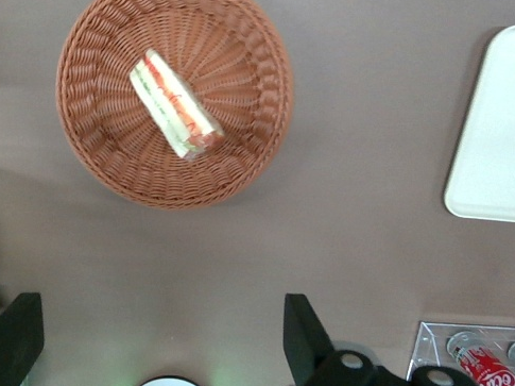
**Question:** In the left-right direction, how far is the basket @ <207, 29> from the fingers? Give it in centimeters. A rough figure will do. Leave out the unit. Positive means right.
**Answer:** 3

**Question:** up or down, end-effector frame, gripper line to the basket @ <207, 29>, how far
Give it in centimeters. A rough figure will do. Leave out the unit. Count down as positive.
**Answer:** -17

**Question:** Report the distance the basket @ <207, 29> lies ahead of the fingertips along the gripper's heading. Give it in centimeters. A rough figure will do. Leave out the unit.
**Answer:** 39

